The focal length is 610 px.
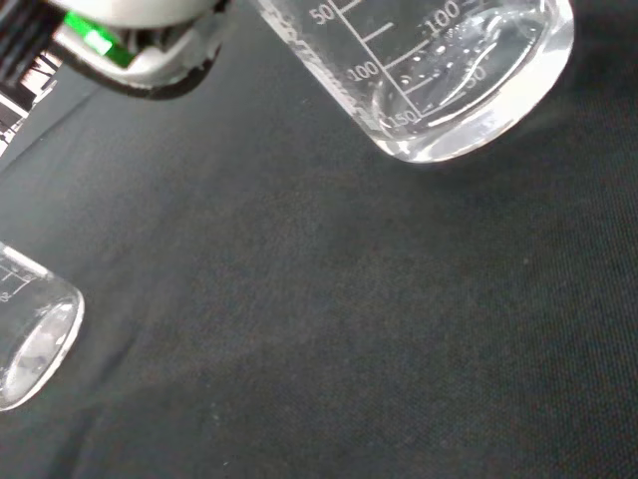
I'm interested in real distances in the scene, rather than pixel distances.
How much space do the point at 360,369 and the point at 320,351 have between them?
1.6 cm

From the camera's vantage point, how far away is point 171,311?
0.719ft

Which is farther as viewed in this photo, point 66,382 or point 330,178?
point 66,382

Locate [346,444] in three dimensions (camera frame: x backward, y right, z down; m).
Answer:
(-0.132, 0.005, 0.044)

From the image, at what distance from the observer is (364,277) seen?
0.160 meters

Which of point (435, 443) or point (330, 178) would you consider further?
point (330, 178)

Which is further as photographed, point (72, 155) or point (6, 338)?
point (72, 155)

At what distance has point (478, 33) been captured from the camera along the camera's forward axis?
5.50 inches

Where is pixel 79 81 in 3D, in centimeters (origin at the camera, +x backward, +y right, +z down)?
(-64.5, -25.4, -16.7)

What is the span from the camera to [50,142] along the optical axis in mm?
550

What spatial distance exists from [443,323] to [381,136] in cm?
5.9

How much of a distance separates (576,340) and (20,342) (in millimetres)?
220

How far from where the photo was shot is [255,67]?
12.30 inches

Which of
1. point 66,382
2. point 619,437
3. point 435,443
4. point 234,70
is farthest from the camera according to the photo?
point 234,70

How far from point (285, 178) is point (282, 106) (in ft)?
0.175

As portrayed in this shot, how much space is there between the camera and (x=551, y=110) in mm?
150

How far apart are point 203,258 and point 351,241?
75mm

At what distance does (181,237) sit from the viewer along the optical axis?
251 mm

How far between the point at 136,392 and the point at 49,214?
250mm

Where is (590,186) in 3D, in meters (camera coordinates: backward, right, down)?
(-0.130, 0.057, -0.012)

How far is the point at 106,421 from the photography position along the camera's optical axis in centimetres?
20.4

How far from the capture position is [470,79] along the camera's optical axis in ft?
0.477

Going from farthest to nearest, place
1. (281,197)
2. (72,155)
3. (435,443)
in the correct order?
(72,155), (281,197), (435,443)
